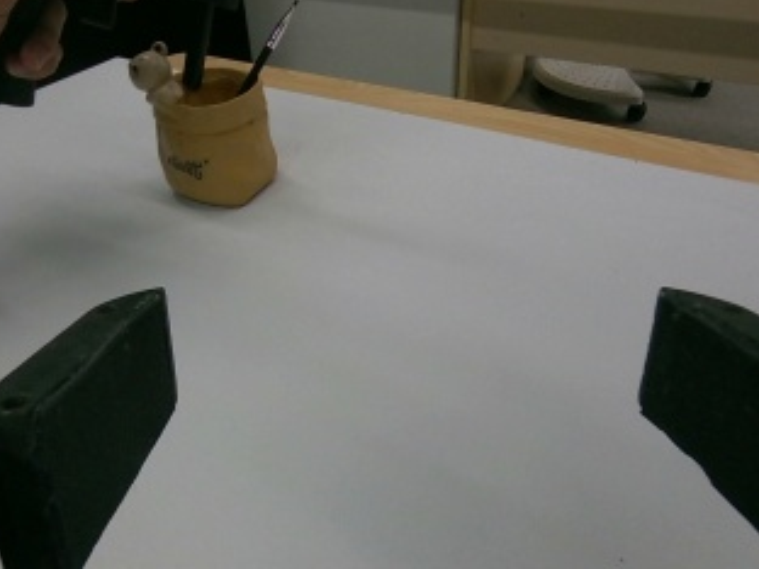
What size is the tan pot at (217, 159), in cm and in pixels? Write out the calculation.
Physical size ~ 9.7 cm
Edges: (202, 80), (227, 206)
Size in the image = sqrt((227 - 202)**2 + (206 - 80)**2) = 128 px
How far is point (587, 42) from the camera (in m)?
1.327
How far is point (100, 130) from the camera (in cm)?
49.9
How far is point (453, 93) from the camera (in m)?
1.555
